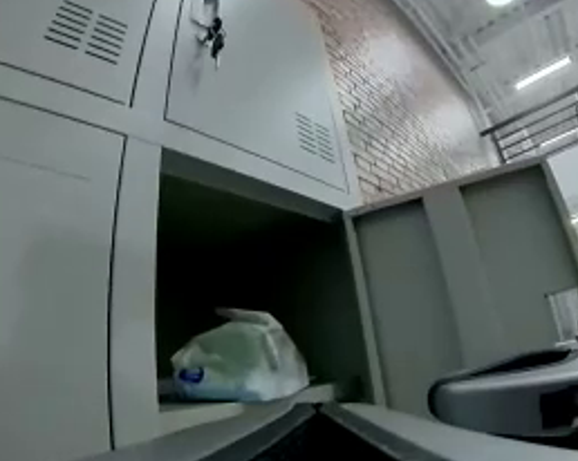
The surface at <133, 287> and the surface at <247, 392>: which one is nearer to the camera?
the surface at <133, 287>
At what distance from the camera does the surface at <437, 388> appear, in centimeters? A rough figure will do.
17 cm
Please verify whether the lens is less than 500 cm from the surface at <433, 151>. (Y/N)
Y
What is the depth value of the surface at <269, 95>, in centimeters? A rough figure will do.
41 cm
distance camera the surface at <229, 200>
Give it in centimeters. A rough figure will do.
35 cm
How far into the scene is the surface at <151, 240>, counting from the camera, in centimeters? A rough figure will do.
24 cm
